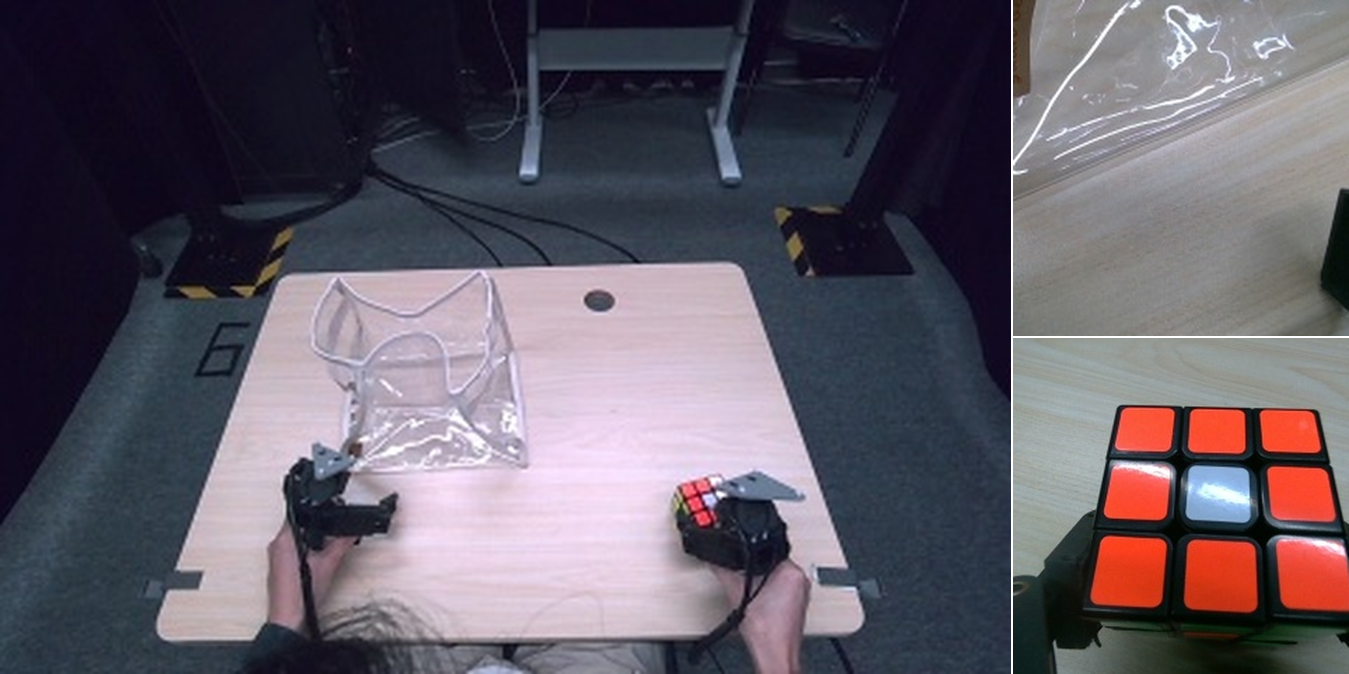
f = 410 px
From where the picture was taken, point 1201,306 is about 4.0 in away.
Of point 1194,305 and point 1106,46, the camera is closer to point 1194,305.
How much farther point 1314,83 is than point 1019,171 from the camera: 1.3 in.
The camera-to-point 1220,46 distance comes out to 5.5 in.
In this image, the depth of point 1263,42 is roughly 5.7 in.
